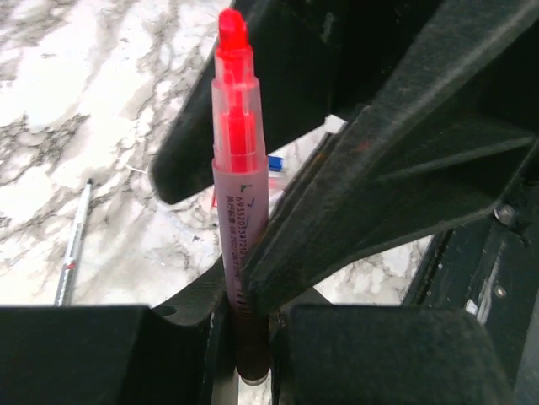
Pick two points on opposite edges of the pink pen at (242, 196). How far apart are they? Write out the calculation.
Real size: about 1.1 cm
Edges: (216, 197), (268, 196)
Size in pixels = sqrt((268 - 216)^2 + (197 - 196)^2) = 52 px
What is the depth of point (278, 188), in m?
0.355
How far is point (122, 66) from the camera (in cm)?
36.0
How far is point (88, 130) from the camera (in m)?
0.330
